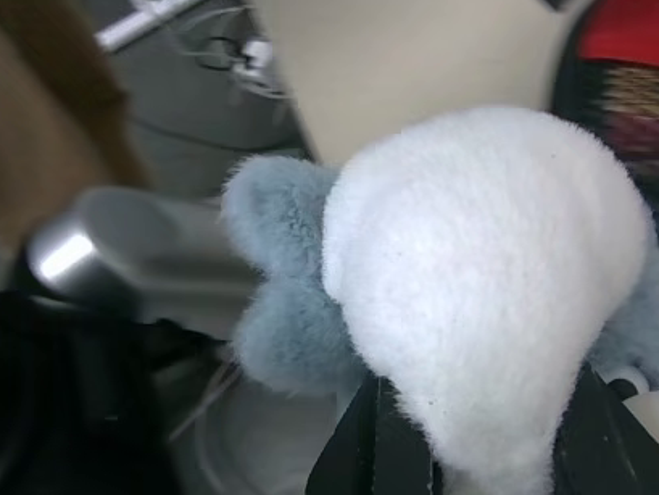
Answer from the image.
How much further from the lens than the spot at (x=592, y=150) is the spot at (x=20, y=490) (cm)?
It's 16.6 cm deeper.

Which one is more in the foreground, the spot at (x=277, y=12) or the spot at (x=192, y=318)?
Going with the spot at (x=277, y=12).

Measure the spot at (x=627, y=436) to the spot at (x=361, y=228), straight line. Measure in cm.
roughly 3.8 cm

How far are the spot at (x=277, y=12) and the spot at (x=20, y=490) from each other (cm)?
~21.6 cm

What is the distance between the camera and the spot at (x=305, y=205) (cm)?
About 8.8 cm from the camera.

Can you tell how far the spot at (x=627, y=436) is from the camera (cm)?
Around 6.5 cm.

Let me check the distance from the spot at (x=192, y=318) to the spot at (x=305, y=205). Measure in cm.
I'd say 33.9 cm.

